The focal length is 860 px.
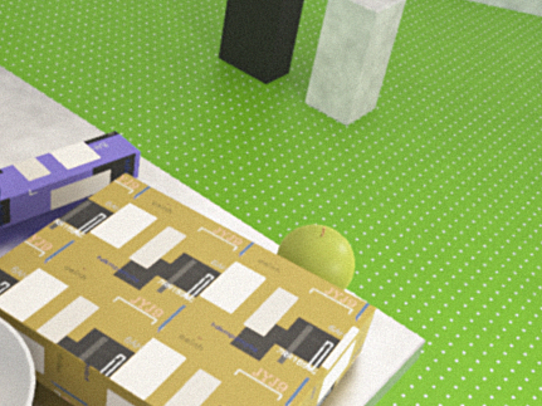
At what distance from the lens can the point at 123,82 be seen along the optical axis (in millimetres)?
2406

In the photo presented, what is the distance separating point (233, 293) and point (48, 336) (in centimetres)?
15.9

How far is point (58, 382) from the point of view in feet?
2.240

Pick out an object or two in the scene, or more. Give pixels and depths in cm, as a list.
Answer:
- box (63, 176): 85.8 cm

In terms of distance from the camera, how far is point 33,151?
94.0 cm

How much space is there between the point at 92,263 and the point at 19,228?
0.469ft

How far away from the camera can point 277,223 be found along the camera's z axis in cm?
202.9

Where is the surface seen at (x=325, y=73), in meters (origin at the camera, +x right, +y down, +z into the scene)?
(0.150, -0.360, 2.392)

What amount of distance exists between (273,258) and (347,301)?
7.9 cm

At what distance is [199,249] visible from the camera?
77.2 cm

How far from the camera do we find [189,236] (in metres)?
0.783

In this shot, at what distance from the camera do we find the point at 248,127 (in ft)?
7.651

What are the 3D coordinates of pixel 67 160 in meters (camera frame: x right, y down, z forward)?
(-0.209, -0.044, 0.880)

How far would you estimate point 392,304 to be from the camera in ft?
6.150
